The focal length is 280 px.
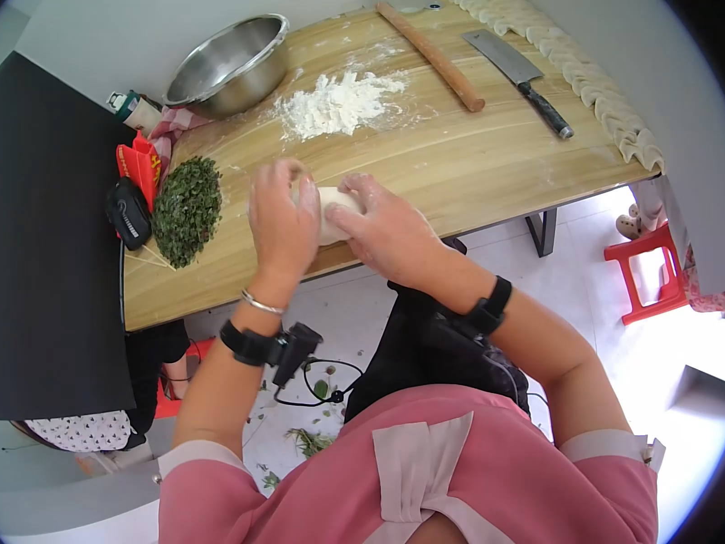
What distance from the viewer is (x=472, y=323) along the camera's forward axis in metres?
0.279

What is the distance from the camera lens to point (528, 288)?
0.889m

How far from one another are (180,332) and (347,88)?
3.299ft

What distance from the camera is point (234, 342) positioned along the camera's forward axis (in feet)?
0.844

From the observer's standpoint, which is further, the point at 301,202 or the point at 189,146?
the point at 189,146

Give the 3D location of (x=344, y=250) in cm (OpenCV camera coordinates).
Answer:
(-2.3, -2.7, 35.3)

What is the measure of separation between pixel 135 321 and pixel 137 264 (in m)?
0.122

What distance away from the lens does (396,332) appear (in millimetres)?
517

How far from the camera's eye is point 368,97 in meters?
0.383

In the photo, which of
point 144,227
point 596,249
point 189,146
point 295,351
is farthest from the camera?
point 596,249

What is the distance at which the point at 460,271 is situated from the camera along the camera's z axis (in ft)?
0.898

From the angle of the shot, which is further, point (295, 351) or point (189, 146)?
point (189, 146)

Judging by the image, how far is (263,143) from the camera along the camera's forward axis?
41.9 cm

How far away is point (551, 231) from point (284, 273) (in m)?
0.951

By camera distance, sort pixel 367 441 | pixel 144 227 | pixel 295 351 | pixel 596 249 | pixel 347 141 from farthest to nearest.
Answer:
pixel 596 249 → pixel 144 227 → pixel 347 141 → pixel 295 351 → pixel 367 441

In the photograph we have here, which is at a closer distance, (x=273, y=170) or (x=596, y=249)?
(x=273, y=170)

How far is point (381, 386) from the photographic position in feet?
1.600

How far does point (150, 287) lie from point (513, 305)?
0.587m

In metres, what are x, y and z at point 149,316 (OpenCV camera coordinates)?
(-0.406, 0.088, 0.417)

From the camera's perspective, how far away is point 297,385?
1.041 meters

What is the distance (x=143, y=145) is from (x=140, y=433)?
0.904 metres

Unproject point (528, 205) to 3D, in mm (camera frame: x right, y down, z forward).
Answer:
(217, -85, 310)

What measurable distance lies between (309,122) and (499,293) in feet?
1.208
